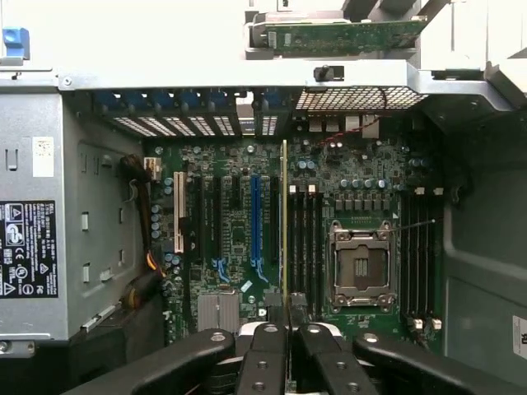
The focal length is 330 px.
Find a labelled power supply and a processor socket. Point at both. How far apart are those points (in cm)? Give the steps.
Labelled power supply: at (29, 248), depth ≈ 21.0 cm
Processor socket: at (360, 267), depth ≈ 35.5 cm
Offset in the image plane ≈ 26.4 cm
Depth offset = 35.5 − 21.0 = 14.5 cm
Straight-line distance = √(offset in the image plane² + depth offset²) = √(26.4² + 14.5²) = 30.1 cm
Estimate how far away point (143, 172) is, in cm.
29.6
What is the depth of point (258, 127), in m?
0.307
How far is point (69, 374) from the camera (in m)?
0.211
